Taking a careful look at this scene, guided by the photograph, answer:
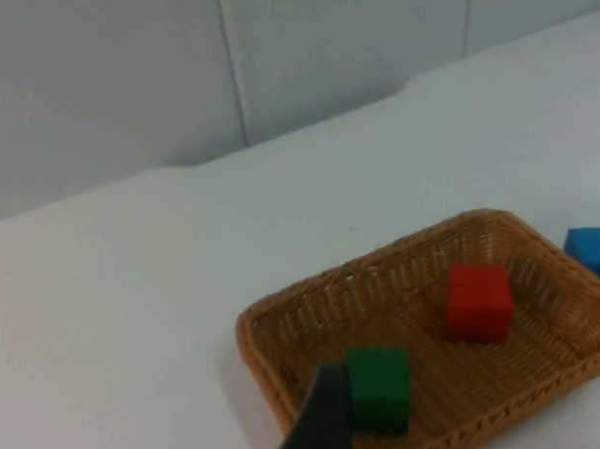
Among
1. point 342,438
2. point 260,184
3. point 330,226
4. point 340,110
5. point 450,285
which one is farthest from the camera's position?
point 340,110

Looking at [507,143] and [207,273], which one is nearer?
[207,273]

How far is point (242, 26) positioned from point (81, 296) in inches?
15.22

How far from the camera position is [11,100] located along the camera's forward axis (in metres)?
0.675

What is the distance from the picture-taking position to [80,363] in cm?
56.2

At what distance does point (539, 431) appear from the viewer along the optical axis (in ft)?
1.540

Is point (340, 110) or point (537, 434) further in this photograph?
point (340, 110)

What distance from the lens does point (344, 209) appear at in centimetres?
71.0

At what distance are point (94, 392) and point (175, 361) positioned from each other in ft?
0.241

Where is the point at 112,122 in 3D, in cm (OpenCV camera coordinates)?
(-23.1, -12.6, 74.8)

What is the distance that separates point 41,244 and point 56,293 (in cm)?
9.4

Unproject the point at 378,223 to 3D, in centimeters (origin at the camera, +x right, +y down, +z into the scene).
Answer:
(9.0, -0.1, 68.5)

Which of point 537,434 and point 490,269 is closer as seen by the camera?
point 537,434

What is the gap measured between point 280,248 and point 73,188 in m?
0.296

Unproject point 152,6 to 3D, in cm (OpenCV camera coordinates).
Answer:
(-16.8, -25.0, 69.7)

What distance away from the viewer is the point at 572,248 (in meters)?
0.571

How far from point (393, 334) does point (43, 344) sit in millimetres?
337

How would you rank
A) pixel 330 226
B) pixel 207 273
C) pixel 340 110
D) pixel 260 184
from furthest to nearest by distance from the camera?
1. pixel 340 110
2. pixel 260 184
3. pixel 330 226
4. pixel 207 273

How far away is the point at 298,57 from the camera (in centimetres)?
83.4

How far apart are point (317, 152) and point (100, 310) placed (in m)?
0.355

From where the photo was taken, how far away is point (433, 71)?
3.184ft

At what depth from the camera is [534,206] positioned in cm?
68.4

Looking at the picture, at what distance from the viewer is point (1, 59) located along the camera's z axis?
648mm
